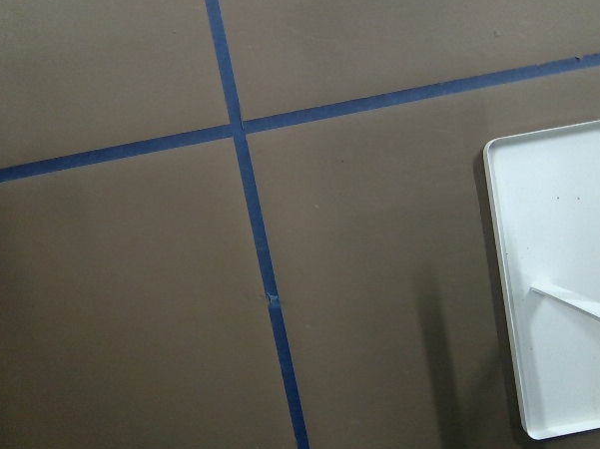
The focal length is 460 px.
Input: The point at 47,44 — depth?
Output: 347 millimeters
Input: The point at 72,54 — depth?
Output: 348 millimeters
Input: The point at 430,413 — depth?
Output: 374 millimeters
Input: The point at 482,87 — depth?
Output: 354 millimeters
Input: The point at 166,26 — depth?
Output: 347 millimeters
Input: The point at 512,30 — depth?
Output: 351 millimeters
